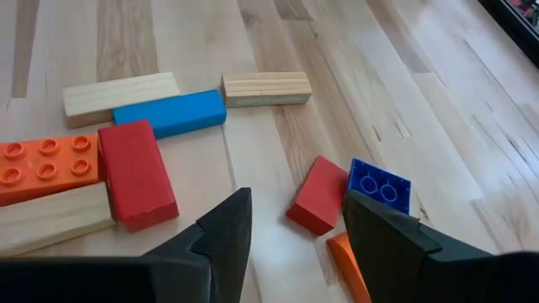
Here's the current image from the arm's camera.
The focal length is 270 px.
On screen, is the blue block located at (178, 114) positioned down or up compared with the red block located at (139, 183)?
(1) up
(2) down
1
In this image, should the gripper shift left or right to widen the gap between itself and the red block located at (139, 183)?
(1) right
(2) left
1
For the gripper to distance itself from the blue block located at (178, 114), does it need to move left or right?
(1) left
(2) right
2
